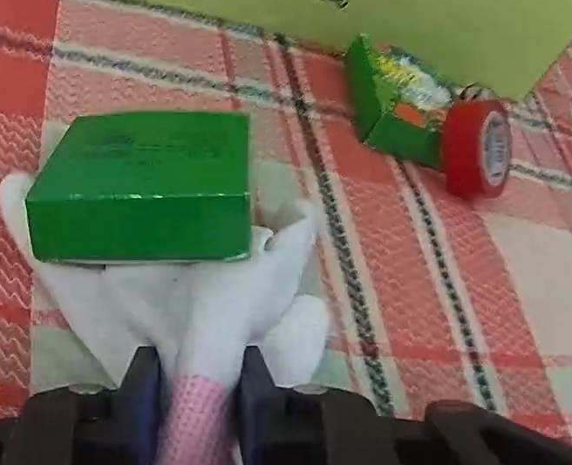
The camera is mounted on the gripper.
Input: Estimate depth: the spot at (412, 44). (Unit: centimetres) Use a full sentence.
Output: From where the picture was taken, the spot at (412, 44) is about 35cm away.
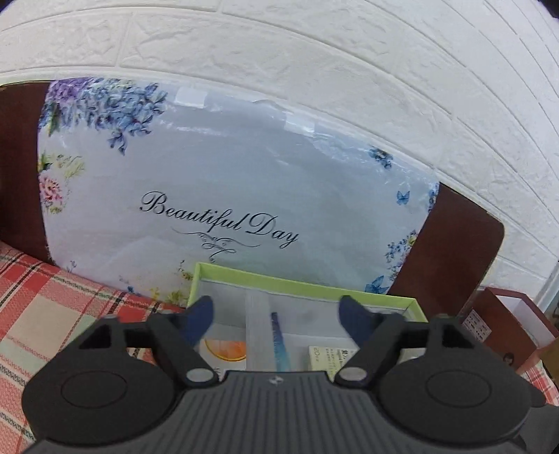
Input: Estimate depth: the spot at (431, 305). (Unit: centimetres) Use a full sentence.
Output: From where the picture was taken, the spot at (431, 305) is about 36cm away.
